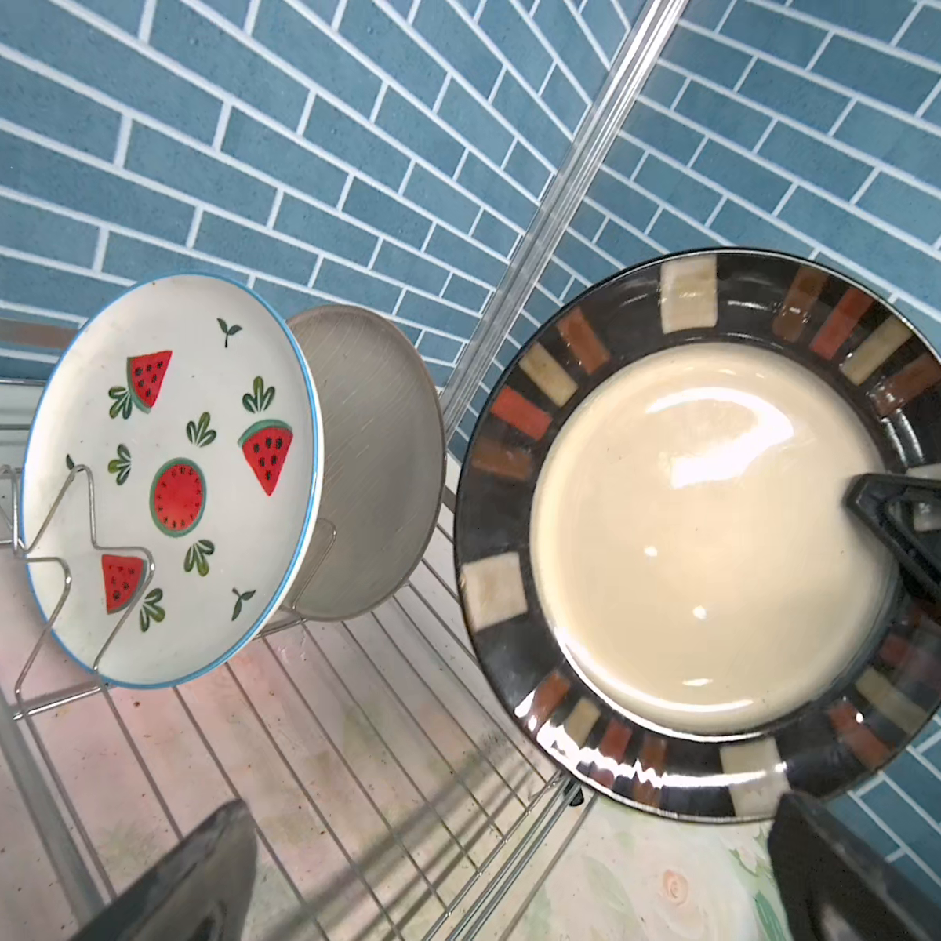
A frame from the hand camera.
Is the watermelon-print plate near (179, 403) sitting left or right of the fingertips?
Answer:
left
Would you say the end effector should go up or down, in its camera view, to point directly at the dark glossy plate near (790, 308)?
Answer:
up
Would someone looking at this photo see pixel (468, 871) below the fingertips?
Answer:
yes
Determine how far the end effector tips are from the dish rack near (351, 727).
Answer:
0.305 m
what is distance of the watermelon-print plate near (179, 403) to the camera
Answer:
0.296 m
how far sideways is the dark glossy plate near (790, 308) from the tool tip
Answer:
right by 0.106 m
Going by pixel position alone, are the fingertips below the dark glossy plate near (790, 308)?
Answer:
yes
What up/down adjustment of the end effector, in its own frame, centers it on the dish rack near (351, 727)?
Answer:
down by 0.199 m
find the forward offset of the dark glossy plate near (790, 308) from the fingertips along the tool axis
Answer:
0.142 m
